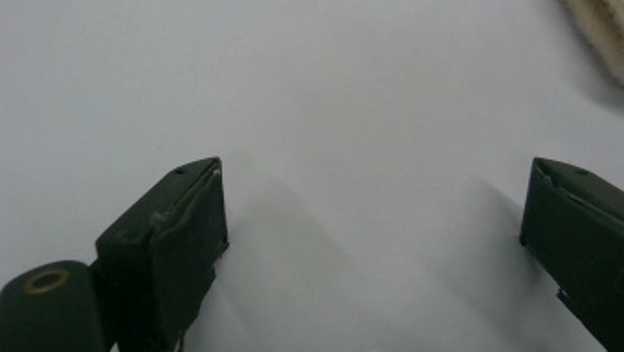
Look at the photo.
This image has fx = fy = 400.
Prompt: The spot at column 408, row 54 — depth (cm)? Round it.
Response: It's about 13 cm away.

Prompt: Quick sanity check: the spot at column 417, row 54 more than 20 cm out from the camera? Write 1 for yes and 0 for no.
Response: 0

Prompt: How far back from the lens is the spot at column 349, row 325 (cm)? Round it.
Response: Approximately 10 cm.

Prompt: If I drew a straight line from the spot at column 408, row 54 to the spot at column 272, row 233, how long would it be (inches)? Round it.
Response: About 3 in apart.

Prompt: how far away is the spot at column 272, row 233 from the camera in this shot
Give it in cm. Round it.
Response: About 11 cm.

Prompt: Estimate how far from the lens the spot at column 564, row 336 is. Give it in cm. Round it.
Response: Around 9 cm.

